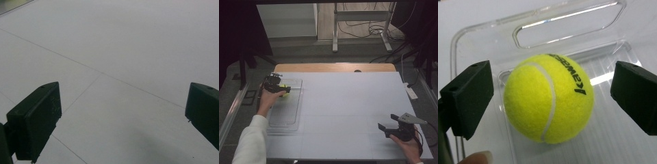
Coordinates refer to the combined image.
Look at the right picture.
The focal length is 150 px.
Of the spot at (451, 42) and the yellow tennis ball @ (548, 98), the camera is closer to the yellow tennis ball @ (548, 98).
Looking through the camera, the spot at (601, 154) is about 13.2 cm away.
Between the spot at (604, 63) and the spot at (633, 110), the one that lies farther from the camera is the spot at (604, 63).
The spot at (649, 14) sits 17.5 cm from the camera.
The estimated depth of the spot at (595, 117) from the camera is 14.1 cm.
